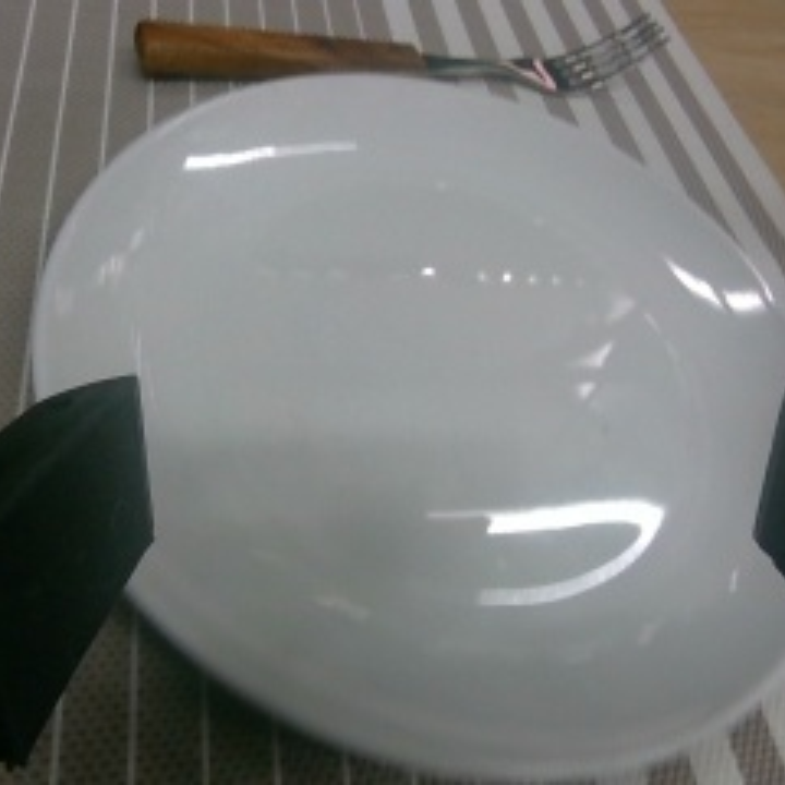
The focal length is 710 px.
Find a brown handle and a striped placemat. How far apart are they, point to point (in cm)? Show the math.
Brown handle: pixel (184, 50), depth ≈ 22.4 cm
Striped placemat: pixel (34, 96), depth ≈ 21.4 cm
Difference in the image plane ≈ 4.7 cm
Depth difference = 22.4 - 21.4 = 1.0 cm
Distance = √(difference in the image plane² + depth difference²) = √(4.7² + 1.0²) = 4.8 cm
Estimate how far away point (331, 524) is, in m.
0.156
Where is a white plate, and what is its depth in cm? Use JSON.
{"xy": [459, 348], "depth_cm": 19.3}
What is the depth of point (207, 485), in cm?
15.1
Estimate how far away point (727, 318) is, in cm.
21.1
